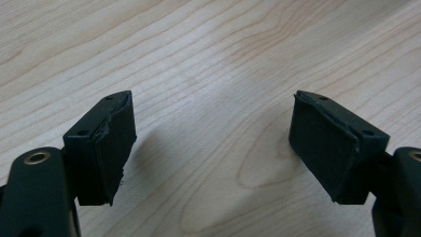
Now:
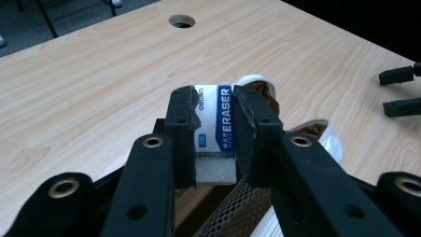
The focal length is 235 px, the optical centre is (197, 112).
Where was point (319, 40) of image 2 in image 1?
out of view
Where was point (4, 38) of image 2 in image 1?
out of view
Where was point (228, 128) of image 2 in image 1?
moved
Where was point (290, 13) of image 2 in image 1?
out of view
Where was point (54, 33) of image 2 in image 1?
out of view
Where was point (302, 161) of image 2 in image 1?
on the gripper
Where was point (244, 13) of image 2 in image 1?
out of view
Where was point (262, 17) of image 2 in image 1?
out of view
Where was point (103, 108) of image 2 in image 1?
out of view
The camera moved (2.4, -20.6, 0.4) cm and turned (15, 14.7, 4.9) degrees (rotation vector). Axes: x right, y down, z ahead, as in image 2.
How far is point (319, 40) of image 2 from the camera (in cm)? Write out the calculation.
Match in image 1: out of view, so can't triangulate
Depth by eye: about 44.7 cm
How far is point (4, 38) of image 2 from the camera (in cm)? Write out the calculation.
Match in image 1: out of view, so can't triangulate
Depth by eye: about 143.9 cm
